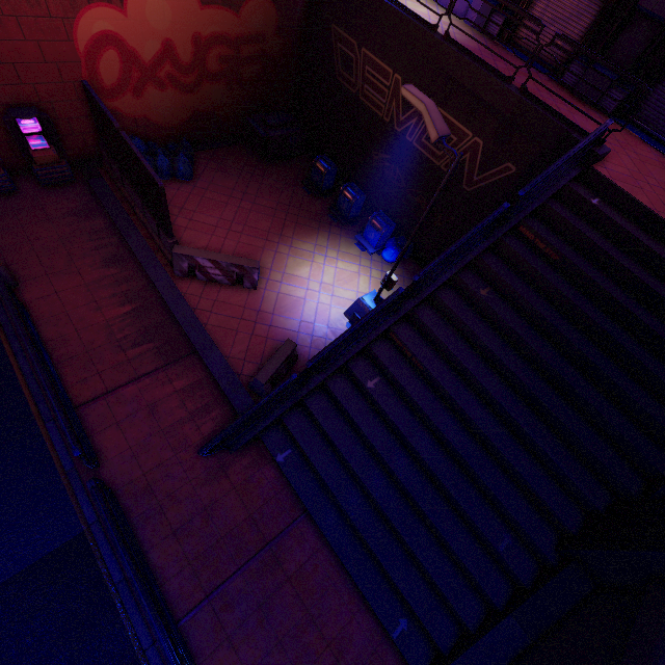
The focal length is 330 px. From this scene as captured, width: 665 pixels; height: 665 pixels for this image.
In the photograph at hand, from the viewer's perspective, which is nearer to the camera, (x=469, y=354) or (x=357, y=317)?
(x=469, y=354)

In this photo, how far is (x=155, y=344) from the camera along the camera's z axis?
897 cm

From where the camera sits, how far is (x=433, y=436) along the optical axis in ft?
25.7

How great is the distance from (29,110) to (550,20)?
16.8 m

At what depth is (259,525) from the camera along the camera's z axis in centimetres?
741

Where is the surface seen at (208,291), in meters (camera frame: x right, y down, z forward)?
(-3.82, -1.26, 10.22)

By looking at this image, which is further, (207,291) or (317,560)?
(207,291)

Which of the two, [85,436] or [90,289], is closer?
[85,436]

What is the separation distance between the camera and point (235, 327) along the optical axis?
9797 millimetres

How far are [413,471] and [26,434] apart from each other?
8.69 meters

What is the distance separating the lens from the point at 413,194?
41.1 feet

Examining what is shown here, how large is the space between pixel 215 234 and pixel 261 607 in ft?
34.4

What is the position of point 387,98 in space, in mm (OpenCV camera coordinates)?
(1912, -8214, 11656)

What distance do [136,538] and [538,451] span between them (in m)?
8.62

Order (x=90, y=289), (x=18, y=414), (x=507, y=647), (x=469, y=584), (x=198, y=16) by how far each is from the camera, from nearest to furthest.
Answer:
(x=507, y=647) → (x=469, y=584) → (x=18, y=414) → (x=90, y=289) → (x=198, y=16)

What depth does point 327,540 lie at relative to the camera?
295 inches

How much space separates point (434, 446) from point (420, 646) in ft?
13.1

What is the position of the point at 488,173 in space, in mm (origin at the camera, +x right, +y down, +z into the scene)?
(4780, -4876, 10164)

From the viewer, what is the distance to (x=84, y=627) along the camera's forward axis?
239 inches

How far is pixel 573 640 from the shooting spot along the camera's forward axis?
18.9 ft

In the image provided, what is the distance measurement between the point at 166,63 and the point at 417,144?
8829 millimetres

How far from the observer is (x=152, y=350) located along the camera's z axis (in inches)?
349

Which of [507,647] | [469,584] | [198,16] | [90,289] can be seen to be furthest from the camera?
[198,16]
